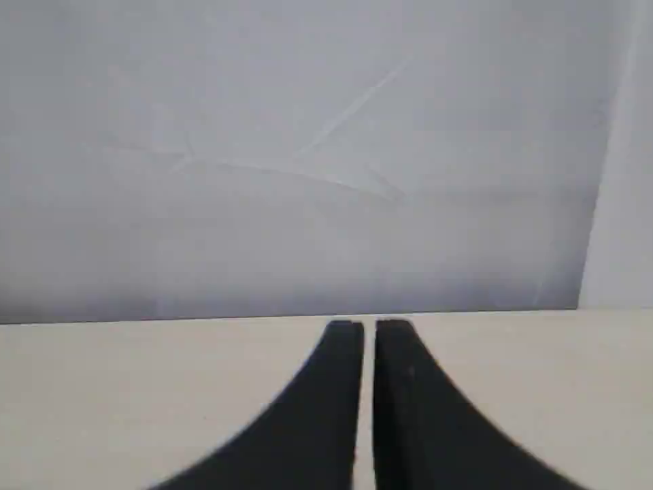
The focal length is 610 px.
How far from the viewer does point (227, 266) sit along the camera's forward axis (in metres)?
0.742

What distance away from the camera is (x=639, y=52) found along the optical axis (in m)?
0.629

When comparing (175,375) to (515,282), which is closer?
(175,375)

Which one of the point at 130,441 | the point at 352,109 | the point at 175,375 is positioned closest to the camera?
the point at 130,441

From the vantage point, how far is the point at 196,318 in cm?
76.7

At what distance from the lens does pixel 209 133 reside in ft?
2.258

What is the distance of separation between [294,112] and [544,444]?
0.418 metres

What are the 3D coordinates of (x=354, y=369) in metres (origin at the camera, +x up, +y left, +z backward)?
(-0.019, -0.004, -0.096)

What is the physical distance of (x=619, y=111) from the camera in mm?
654

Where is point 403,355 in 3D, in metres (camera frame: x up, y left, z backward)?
(-0.018, -0.012, -0.099)

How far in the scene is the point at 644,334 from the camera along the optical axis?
65.1 centimetres

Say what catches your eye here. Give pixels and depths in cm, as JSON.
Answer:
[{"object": "grey-white backdrop", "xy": [263, 171], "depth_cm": 70.0}]

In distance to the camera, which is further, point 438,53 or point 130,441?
point 438,53

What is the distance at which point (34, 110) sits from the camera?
2.259ft

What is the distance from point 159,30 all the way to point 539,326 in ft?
1.718

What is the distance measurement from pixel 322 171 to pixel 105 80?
25.4 cm

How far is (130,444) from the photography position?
495mm

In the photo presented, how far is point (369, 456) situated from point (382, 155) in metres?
0.341
